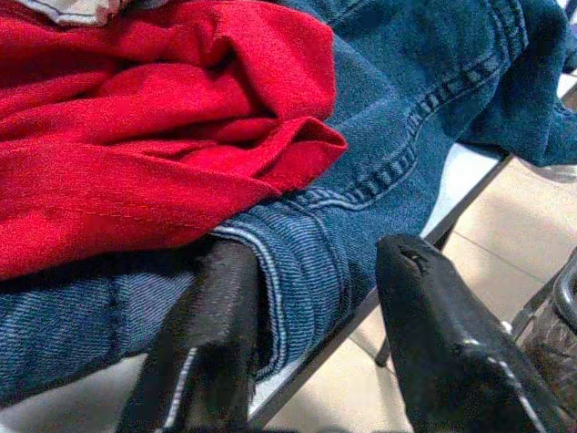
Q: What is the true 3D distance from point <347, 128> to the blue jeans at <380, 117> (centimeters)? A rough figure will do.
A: About 2 centimeters.
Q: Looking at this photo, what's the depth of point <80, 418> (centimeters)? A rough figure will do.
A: About 9 centimeters.
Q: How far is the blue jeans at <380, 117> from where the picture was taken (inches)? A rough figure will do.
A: About 6 inches.
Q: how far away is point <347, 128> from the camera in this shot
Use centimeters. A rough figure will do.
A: About 14 centimeters.
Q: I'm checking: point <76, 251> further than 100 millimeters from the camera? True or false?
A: False.
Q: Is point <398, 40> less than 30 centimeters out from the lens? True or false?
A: True.
